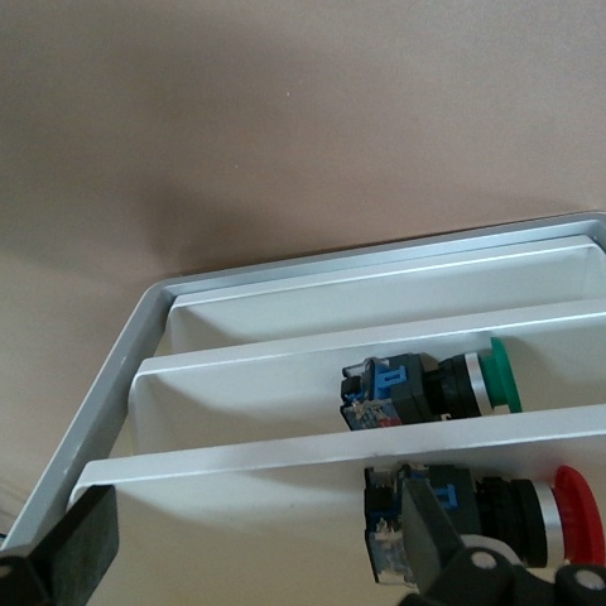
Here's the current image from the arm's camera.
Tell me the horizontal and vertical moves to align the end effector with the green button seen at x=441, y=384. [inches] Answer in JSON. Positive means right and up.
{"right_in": 3, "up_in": 1}
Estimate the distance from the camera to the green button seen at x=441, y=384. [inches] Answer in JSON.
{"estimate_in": 9}
